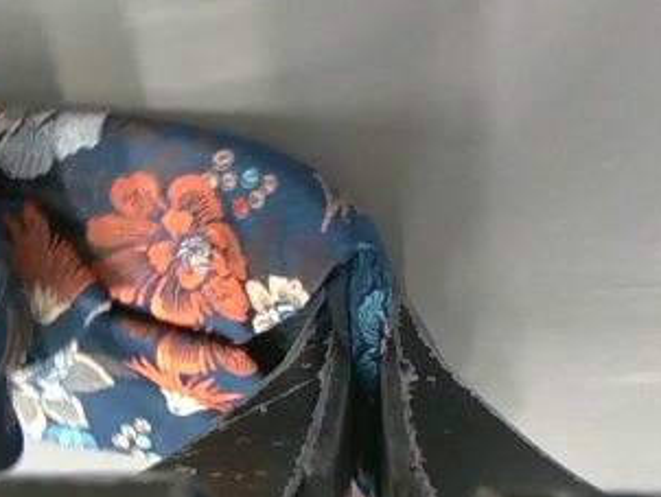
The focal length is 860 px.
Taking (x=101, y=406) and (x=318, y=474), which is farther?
(x=101, y=406)

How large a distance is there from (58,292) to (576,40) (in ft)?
0.297

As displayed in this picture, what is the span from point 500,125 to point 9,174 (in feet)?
0.251

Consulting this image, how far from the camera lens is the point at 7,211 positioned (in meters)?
0.138

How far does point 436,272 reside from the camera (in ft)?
0.476

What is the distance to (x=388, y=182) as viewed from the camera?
13.5 cm

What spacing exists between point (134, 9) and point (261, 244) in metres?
0.040

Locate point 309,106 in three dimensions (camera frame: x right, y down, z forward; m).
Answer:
(-0.003, -0.022, 0.129)

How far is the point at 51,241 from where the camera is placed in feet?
0.462

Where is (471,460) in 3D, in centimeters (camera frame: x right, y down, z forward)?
(1.3, 2.0, 8.1)

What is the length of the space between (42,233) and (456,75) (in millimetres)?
70

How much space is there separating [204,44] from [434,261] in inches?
2.02

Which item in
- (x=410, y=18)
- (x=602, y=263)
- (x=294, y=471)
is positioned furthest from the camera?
(x=602, y=263)

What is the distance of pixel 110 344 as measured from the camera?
148 millimetres

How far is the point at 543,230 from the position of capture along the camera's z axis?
0.447 feet

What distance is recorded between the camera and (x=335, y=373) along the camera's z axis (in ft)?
0.349

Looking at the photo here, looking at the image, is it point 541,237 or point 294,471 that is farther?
point 541,237

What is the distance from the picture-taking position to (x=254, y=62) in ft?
0.413

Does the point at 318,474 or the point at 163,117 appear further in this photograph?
the point at 163,117

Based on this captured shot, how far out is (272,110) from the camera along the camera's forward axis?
131 mm

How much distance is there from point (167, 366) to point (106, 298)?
0.015 meters

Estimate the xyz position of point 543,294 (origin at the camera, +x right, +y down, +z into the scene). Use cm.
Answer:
(3.6, 0.8, 14.4)

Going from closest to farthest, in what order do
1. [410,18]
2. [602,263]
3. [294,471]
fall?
[294,471]
[410,18]
[602,263]
